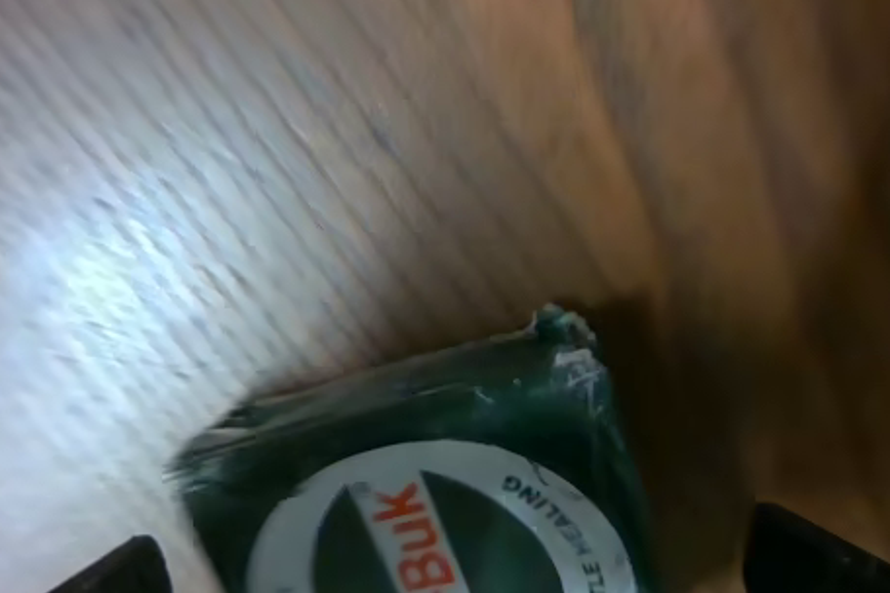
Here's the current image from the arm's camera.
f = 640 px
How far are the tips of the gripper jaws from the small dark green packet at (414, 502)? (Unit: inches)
About 0.7 inches.
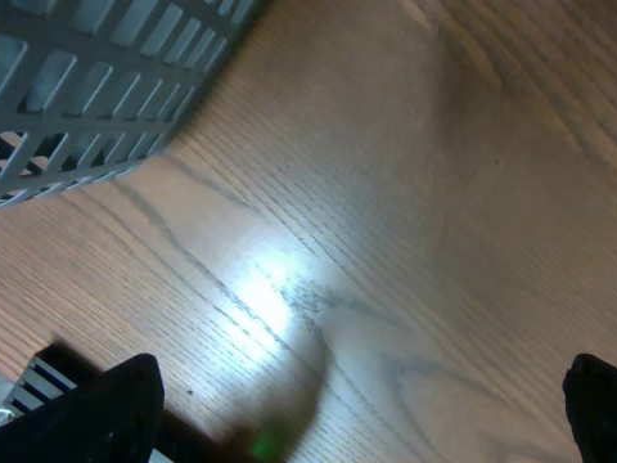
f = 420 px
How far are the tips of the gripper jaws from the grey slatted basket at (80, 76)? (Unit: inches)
About 6.4 inches.
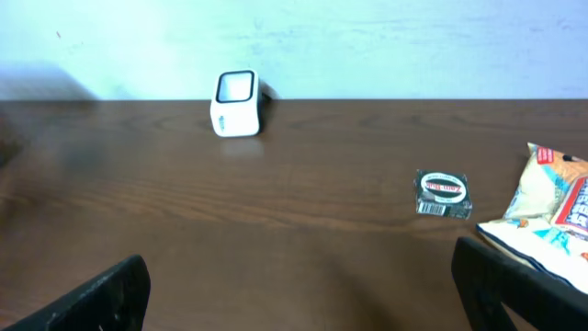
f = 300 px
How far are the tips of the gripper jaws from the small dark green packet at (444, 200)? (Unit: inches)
About 13.5 inches.
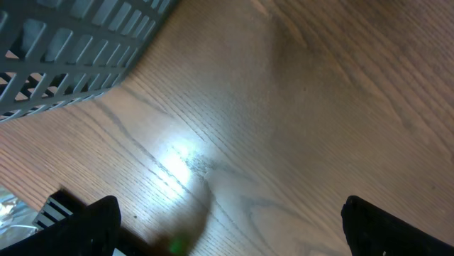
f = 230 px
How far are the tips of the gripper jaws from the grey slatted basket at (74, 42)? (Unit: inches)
About 6.4 inches.
